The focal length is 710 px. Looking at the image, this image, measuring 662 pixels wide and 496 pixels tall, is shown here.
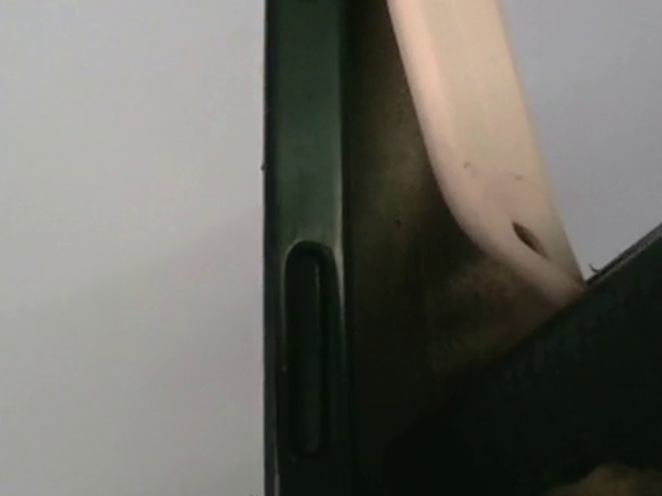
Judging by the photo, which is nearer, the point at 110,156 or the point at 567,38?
the point at 110,156

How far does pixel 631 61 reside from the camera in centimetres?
44.1

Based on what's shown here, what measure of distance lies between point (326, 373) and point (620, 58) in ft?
1.396

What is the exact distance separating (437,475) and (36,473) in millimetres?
356

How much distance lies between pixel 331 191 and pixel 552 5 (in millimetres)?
390

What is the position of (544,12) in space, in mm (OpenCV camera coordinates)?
(121, -134, 417)

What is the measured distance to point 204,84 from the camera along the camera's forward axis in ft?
1.190

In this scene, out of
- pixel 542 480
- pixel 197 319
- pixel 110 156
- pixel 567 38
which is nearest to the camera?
pixel 542 480

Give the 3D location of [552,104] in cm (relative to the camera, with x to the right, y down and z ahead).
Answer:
(12.9, -8.4, 42.8)

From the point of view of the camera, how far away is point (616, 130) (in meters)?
0.447

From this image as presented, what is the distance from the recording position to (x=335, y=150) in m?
0.075

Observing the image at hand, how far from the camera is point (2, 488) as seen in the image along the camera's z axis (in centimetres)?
36.5

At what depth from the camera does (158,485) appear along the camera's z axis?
0.393 metres

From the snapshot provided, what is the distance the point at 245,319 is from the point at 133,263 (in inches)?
2.69

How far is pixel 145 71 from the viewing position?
0.353 metres

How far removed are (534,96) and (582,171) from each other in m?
0.058

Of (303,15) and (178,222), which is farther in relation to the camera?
(178,222)

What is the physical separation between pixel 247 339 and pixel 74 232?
10.9 centimetres

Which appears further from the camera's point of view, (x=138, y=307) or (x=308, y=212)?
(x=138, y=307)

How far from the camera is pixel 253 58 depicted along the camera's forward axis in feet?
1.211

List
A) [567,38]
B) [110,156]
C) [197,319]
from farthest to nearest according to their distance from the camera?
[567,38] > [197,319] > [110,156]

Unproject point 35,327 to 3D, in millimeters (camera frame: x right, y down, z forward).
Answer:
(-152, 41, 356)

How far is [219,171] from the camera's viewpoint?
372 mm
